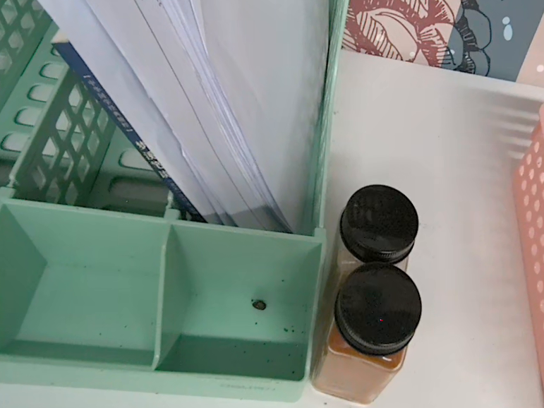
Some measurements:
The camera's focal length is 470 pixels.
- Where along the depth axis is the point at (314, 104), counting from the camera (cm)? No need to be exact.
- approximately 40 centimetres
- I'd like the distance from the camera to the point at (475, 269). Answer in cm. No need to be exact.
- approximately 35 centimetres
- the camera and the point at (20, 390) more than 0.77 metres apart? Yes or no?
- no
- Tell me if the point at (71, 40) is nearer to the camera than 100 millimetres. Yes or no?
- no
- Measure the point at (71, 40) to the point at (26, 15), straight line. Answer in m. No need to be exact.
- approximately 0.27 metres
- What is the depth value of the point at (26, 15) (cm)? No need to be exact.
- approximately 44 centimetres
